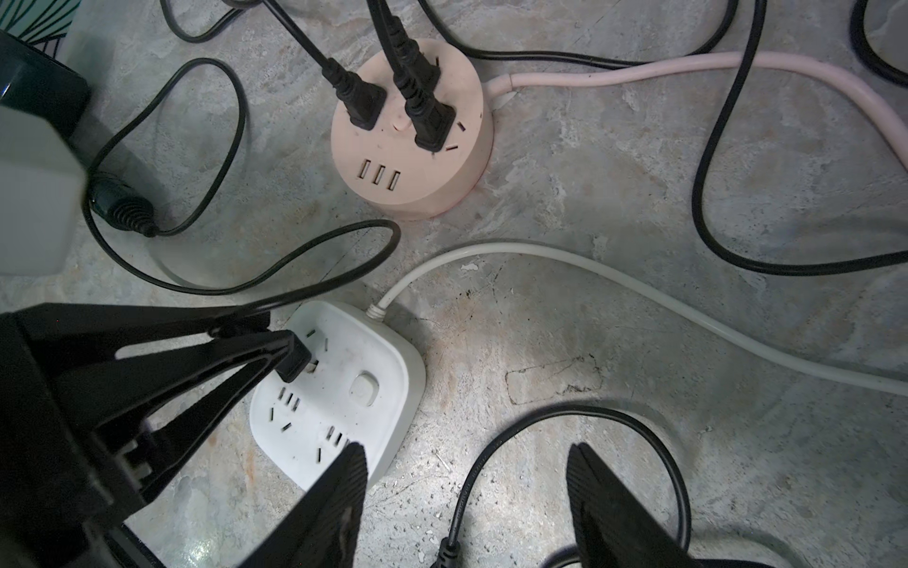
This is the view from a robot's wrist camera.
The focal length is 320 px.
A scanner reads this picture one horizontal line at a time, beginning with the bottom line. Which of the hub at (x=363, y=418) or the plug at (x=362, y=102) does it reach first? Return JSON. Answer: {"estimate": "the hub"}
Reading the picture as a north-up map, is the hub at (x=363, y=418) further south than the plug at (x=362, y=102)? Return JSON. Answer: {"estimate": "yes"}
